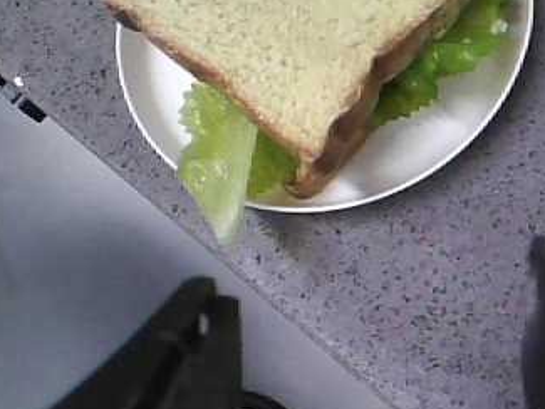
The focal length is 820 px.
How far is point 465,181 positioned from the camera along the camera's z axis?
0.330 metres

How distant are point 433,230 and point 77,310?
38.24 inches

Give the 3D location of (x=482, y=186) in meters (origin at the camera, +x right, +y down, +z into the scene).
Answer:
(0.084, -0.007, 0.328)

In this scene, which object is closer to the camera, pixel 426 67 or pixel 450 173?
pixel 426 67

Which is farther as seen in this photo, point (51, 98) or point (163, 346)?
point (51, 98)

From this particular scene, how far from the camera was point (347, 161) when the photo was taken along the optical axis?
1.113 feet

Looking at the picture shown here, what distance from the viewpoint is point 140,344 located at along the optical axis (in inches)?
3.80

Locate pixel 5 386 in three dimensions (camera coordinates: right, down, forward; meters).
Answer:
(-0.361, 0.244, 1.225)

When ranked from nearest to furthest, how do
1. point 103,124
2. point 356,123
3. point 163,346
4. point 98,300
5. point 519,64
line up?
point 163,346 < point 356,123 < point 519,64 < point 103,124 < point 98,300

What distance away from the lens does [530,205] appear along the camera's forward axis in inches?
12.62

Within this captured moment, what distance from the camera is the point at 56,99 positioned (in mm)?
396

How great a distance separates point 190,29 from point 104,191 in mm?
992

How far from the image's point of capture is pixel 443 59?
301 millimetres

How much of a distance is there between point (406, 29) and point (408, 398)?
137mm

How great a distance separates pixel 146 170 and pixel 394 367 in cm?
13.8

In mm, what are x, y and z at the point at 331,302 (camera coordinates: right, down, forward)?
(23, 38, 332)

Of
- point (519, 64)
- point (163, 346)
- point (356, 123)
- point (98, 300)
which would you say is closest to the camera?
point (163, 346)

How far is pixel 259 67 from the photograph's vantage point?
28.9cm

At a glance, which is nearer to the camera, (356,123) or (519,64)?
(356,123)

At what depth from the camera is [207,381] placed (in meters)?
0.103

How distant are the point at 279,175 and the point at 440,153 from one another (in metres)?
0.064

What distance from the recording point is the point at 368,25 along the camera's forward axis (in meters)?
0.285

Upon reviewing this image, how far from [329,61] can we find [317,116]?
0.067 feet
